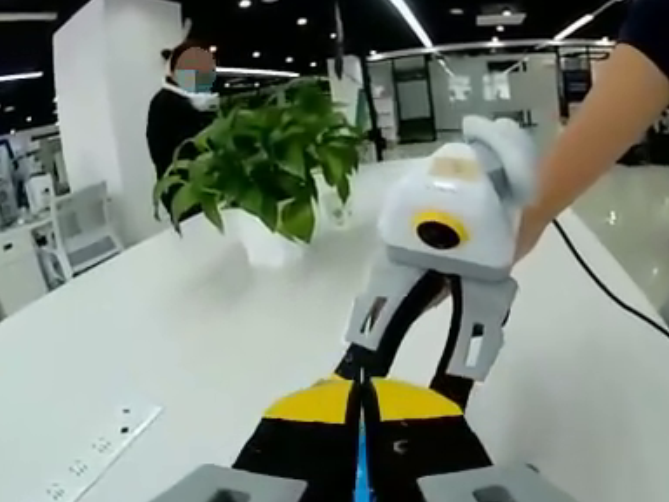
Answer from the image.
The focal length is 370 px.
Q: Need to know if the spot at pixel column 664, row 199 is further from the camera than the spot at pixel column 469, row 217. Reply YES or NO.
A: YES
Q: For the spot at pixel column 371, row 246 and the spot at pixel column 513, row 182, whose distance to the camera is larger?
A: That's the spot at pixel column 371, row 246.
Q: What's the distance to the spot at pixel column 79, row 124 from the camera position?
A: It's 263.6 cm away.
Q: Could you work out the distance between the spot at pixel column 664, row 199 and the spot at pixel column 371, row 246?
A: It's about 405.5 cm.
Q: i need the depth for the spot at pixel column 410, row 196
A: I'd say 17.4 cm.
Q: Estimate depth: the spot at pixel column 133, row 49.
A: 257.1 cm or so.
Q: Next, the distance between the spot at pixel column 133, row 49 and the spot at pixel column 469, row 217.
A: My estimate is 351.8 cm.
